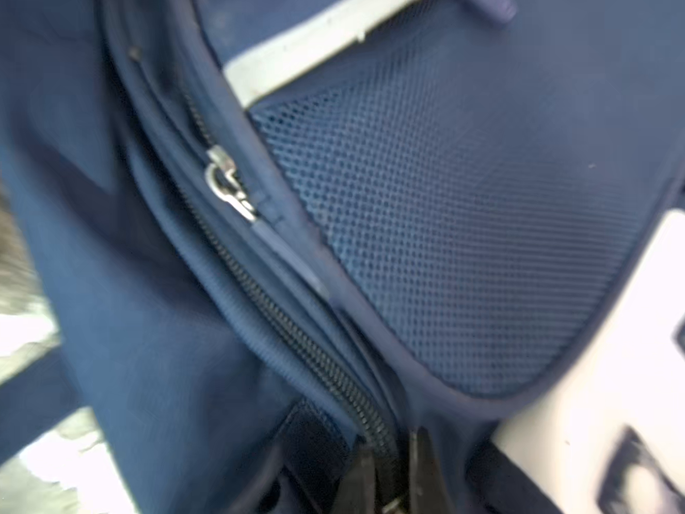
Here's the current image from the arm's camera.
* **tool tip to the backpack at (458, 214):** 56mm
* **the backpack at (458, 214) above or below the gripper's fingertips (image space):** above
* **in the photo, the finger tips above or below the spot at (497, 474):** above
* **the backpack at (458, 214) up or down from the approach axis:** up
